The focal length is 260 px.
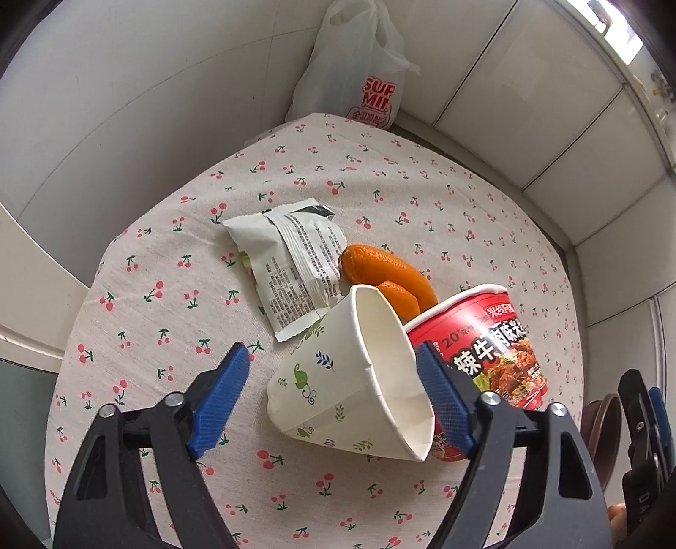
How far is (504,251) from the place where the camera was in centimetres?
26.4

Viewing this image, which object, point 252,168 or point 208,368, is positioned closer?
point 208,368

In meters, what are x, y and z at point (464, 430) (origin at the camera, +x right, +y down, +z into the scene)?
(0.039, 0.045, 0.061)

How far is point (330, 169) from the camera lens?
0.767ft

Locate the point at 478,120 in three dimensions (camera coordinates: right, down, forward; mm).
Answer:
(446, -486, 596)

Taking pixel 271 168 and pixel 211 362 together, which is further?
pixel 271 168

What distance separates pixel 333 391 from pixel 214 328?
98 millimetres

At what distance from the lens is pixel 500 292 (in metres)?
0.157

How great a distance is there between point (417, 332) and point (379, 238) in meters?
0.105

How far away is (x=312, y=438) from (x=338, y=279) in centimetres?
10.0

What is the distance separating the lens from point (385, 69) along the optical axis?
17.40 inches

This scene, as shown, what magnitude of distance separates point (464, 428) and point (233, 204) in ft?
0.655

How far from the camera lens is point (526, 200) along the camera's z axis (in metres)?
0.741

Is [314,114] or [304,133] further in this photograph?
[314,114]

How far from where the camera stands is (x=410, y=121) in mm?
707

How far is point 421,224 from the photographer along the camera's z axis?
0.781ft

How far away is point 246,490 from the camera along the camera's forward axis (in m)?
0.117

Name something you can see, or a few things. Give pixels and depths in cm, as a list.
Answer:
- tipped cup (347,376): 9.3 cm
- cloth-covered bench (178,304): 15.4 cm
